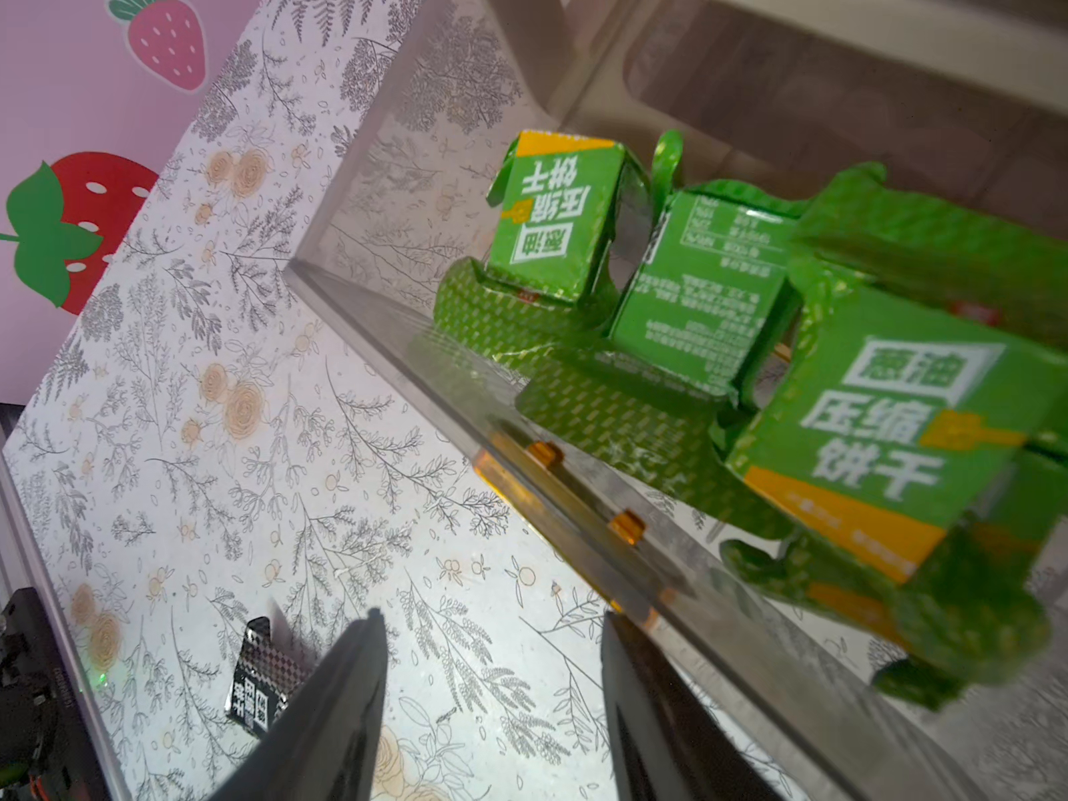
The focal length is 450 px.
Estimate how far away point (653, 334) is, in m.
0.12
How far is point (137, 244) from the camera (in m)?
0.41
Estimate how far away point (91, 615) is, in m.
0.35
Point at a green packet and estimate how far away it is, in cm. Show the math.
Pixel: (571, 181)
Endpoints: (556, 300), (578, 136)
Size in the image = sqrt((578 - 556)^2 + (300 - 136)^2) = 165 px
Actual size ≈ 4.5 cm
Depth = focal length * actual size / size in the image = 450 * 4.5 / 165 = 12.3 cm
